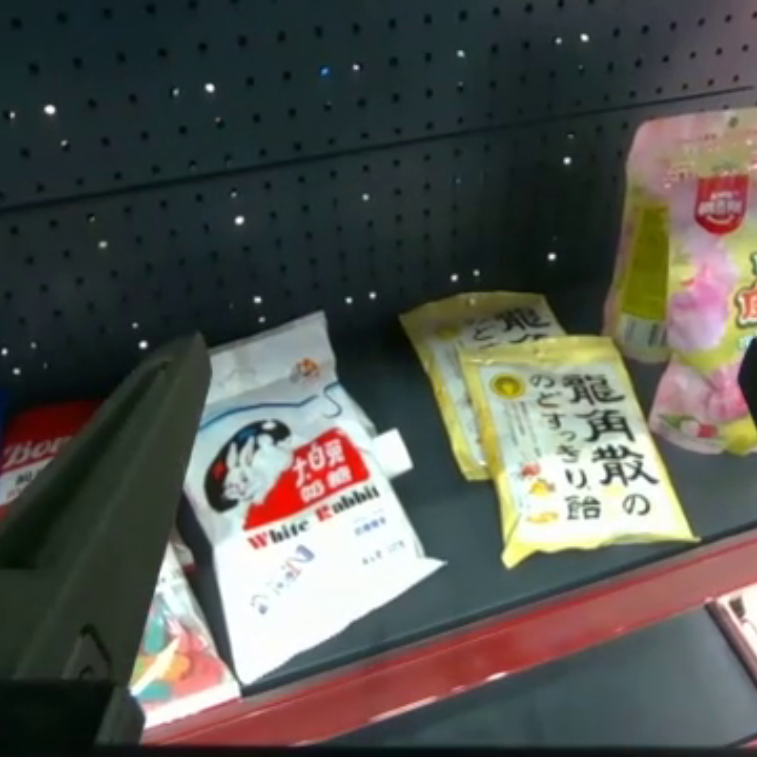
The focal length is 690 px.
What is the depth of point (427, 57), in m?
0.494
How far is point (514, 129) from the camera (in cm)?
54.9
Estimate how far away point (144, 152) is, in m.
0.468
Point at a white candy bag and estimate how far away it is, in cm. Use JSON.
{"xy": [318, 556], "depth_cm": 43.3}
